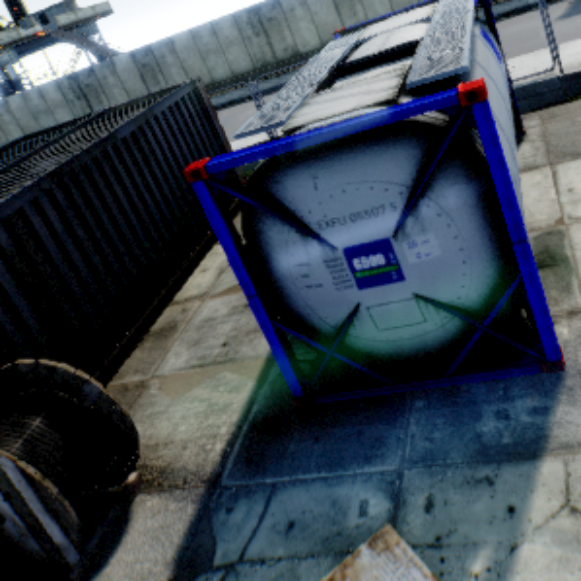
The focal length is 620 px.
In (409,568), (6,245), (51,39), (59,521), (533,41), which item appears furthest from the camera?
(51,39)

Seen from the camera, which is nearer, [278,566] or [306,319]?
[278,566]

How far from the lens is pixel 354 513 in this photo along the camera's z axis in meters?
5.88

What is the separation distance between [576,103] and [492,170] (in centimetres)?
807

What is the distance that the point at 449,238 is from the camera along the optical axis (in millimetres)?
5757

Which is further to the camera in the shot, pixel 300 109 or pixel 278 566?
pixel 300 109

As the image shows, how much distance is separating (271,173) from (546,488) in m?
3.65

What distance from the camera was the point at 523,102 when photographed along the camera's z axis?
14.0 meters

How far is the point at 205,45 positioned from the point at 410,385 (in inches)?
1052

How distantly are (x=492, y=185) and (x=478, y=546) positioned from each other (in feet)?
9.66

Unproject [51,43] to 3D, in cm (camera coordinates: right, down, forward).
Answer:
(-1859, -1945, 4751)

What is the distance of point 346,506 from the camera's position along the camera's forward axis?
5990mm

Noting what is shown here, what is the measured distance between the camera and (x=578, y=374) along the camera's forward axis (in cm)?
606

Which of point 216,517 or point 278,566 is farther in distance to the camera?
point 216,517

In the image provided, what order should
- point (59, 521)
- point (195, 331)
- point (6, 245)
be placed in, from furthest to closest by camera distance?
1. point (195, 331)
2. point (6, 245)
3. point (59, 521)

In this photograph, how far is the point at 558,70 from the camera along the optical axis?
13772 millimetres

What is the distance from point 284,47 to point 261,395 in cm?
2419

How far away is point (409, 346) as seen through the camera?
21.9 feet

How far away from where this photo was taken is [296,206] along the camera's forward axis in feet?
19.9

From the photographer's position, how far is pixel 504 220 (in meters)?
5.66

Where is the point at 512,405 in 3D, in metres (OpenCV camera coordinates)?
(2.14, 1.05, 6.10)

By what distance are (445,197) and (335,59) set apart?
13.8 ft

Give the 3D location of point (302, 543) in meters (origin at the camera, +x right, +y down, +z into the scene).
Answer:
(0.14, 2.11, 5.88)
